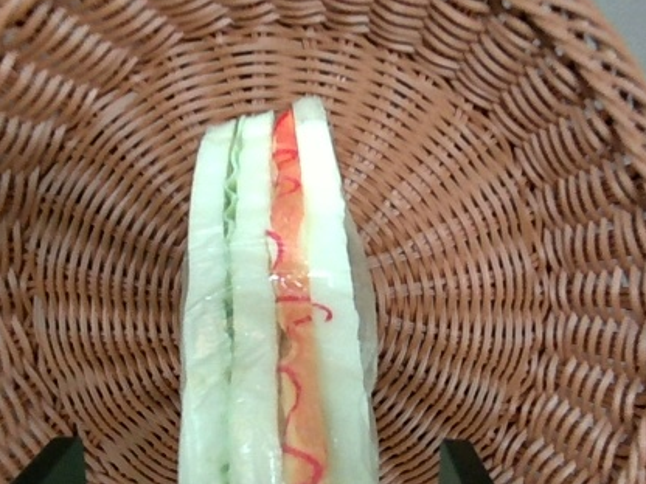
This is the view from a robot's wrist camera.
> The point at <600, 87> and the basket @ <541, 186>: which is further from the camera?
basket @ <541, 186>
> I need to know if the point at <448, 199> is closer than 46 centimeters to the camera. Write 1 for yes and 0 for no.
1
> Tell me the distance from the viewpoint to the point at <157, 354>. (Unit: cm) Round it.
25
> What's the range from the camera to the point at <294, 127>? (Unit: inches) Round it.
8
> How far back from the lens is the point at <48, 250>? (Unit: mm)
245
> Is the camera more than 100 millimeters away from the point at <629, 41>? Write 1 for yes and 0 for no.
1
